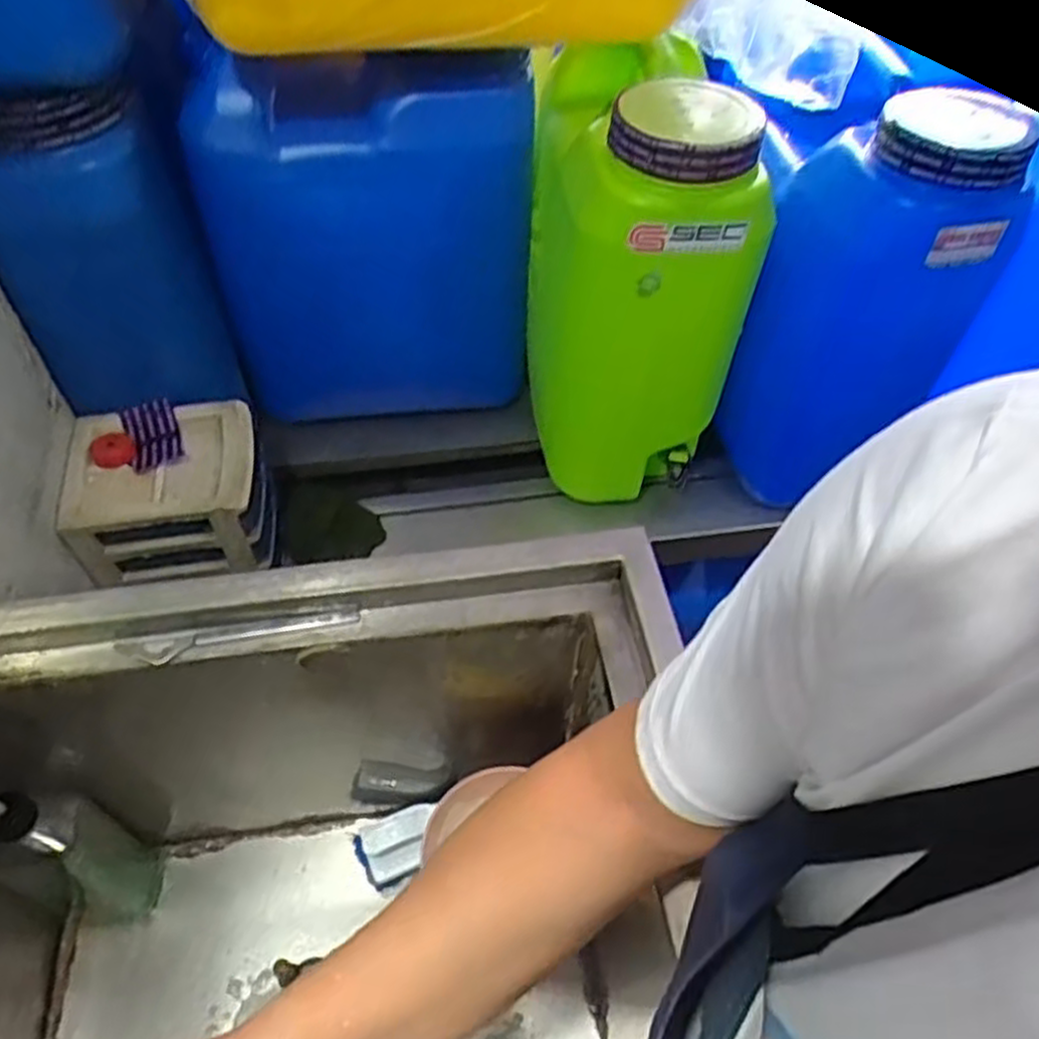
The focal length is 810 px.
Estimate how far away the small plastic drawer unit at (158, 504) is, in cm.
78.3
